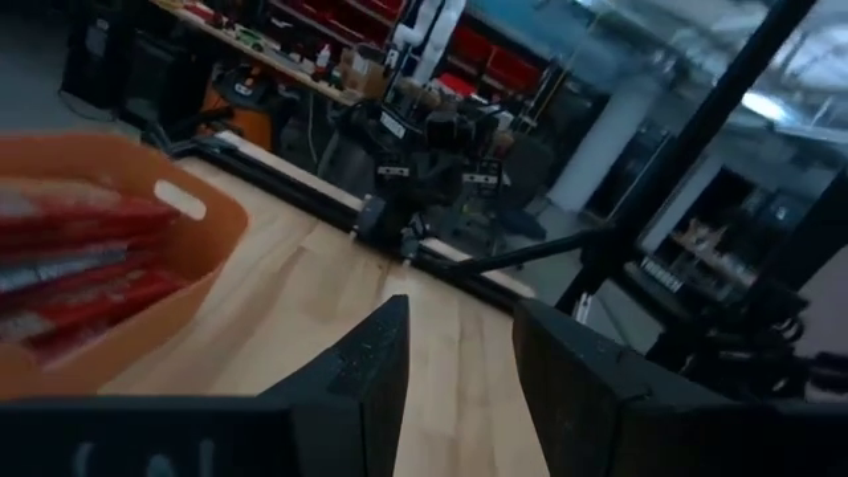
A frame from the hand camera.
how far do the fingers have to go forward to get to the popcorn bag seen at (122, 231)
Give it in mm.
237 mm
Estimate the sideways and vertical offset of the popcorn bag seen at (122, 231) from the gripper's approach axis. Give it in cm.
Left 26.4 cm, down 5.6 cm
